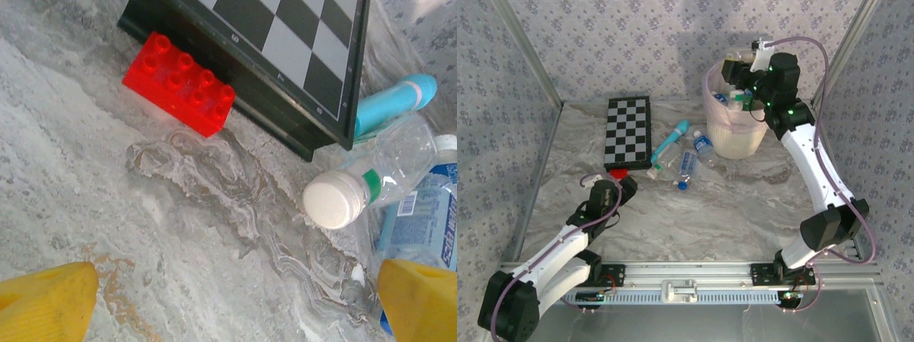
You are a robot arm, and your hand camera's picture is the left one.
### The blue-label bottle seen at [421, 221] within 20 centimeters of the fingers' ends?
No

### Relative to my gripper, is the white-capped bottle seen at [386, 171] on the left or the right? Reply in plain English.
The lateral correction needed for the white-capped bottle seen at [386, 171] is to the right.

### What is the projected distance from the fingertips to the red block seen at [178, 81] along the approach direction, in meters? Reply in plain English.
Along where the gripper points, the separation between its tips and the red block seen at [178, 81] is 0.099 meters.

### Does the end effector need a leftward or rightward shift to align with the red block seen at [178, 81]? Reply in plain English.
The red block seen at [178, 81] lies to the gripper's left.

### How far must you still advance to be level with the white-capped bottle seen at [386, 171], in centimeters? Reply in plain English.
The remaining forward travel before the fingers are even with the white-capped bottle seen at [386, 171] is 12.8 centimeters.

